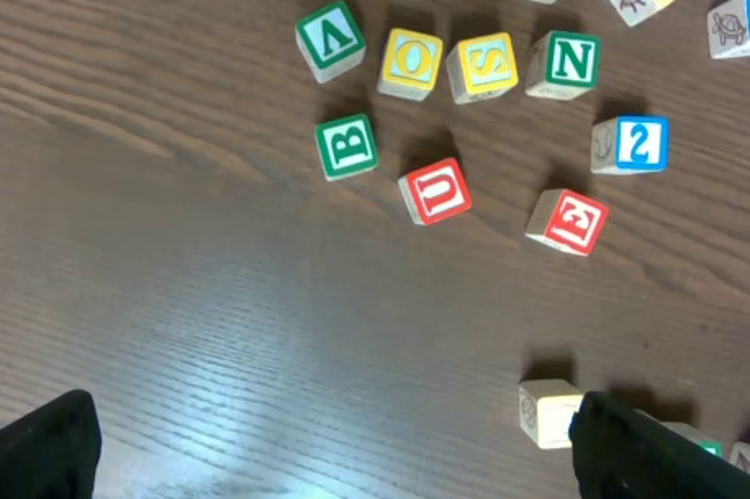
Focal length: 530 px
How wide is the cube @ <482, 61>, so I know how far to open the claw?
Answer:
3.6 cm or so.
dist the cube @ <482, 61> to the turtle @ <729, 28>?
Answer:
It comes to 15.5 cm.
